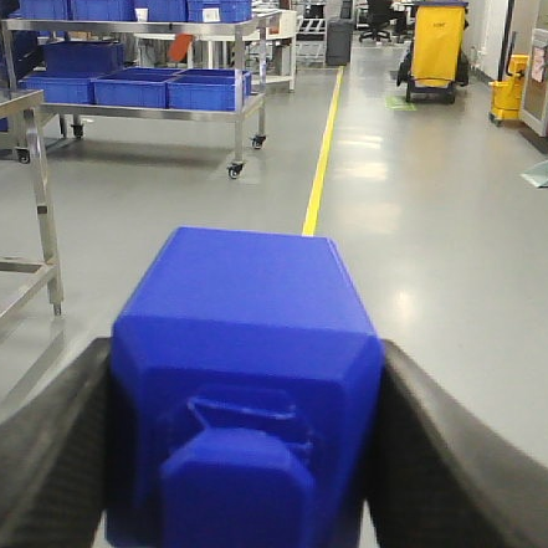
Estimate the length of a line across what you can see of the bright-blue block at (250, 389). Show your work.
Actual size ≈ 4.4 cm
Edge pixels: (111, 386), (378, 392)
Size in pixels = sqrt((378 - 111)^2 + (392 - 386)^2) = 267 px
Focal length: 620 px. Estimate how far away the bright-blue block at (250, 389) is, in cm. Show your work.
Depth = focal length * actual size / size in pixels = 620 * 4.4 / 267 = 10.2 cm
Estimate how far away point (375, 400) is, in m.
0.10
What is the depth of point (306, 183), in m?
3.60
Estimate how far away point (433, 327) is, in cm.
210.5
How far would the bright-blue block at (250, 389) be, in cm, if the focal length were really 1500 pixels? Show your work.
Depth = focal length * actual size / size in pixels = 1500 * 4.4 / 267 = 24.7 cm
